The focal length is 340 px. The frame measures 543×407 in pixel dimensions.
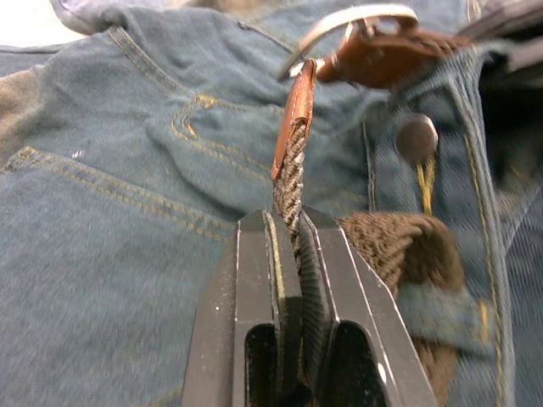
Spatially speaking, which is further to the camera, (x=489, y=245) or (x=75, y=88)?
(x=75, y=88)

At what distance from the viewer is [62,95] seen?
21.4 centimetres

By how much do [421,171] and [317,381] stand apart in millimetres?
83

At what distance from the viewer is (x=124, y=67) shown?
0.740ft

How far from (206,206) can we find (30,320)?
0.273ft

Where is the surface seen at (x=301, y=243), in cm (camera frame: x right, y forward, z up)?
(0.8, 8.2, -1.0)

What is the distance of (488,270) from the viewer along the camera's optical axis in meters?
0.094

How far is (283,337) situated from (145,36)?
24.2cm

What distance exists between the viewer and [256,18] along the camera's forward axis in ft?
0.864

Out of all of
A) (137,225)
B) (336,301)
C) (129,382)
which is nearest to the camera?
(336,301)

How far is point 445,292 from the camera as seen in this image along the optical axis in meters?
0.095

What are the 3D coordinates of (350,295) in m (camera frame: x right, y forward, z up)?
(0.015, 0.062, -0.017)

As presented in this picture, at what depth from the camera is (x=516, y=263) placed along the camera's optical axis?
115 mm

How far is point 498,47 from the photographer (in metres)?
0.113

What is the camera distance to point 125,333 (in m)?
0.123

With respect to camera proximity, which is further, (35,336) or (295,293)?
(35,336)

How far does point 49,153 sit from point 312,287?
0.188m

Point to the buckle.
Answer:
(352, 25)
